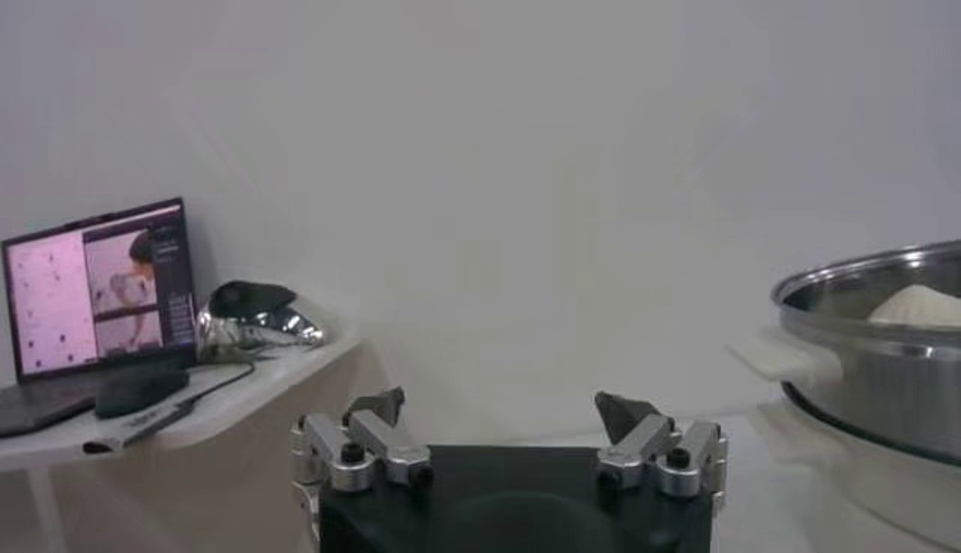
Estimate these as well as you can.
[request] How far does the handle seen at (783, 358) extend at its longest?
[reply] 74 mm.
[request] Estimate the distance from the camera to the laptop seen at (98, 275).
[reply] 809 mm.
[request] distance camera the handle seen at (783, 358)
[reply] 325 mm.
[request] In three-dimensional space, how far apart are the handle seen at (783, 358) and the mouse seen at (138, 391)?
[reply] 605 mm.
